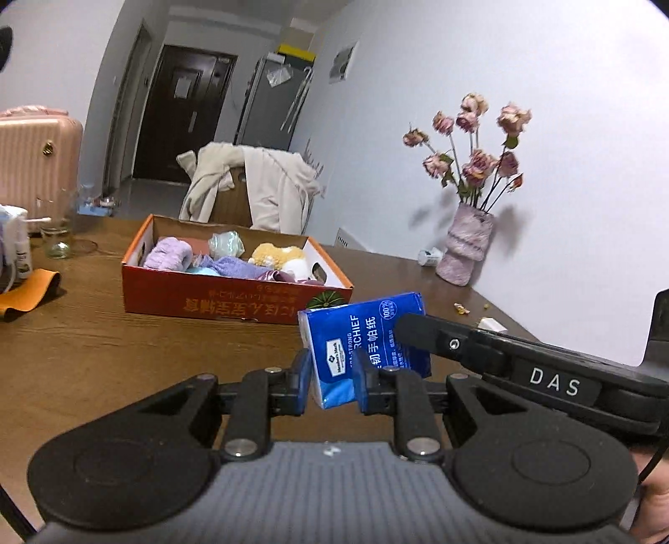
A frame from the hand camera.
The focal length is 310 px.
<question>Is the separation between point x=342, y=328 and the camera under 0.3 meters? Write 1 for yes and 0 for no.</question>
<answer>1</answer>
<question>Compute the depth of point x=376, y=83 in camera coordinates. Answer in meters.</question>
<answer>around 1.574 meters</answer>
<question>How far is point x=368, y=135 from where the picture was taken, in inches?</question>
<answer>around 63.6 inches</answer>
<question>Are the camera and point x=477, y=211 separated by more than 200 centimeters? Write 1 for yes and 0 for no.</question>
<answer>0</answer>
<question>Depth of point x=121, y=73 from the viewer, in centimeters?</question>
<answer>around 209.5 centimeters</answer>
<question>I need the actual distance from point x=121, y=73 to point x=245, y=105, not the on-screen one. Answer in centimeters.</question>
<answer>around 145.4 centimeters</answer>
